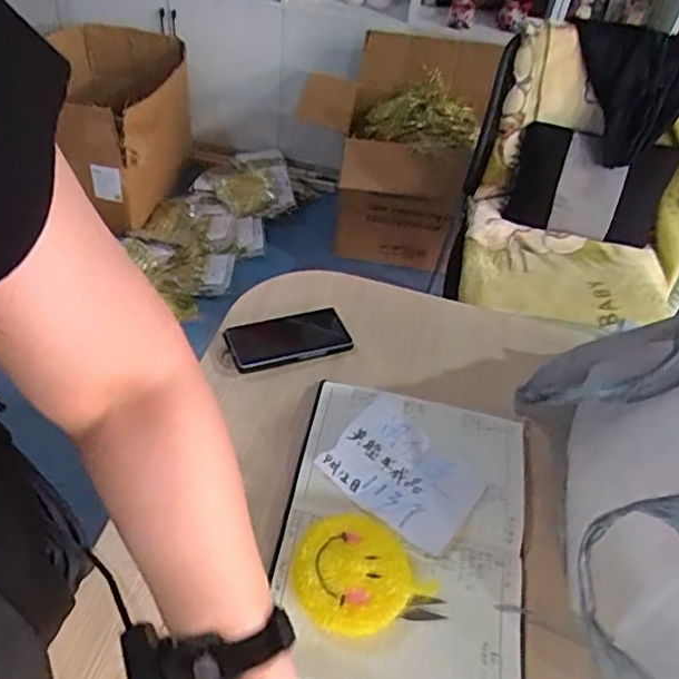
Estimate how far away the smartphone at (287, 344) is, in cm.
82.6
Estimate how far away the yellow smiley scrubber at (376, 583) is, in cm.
63.0
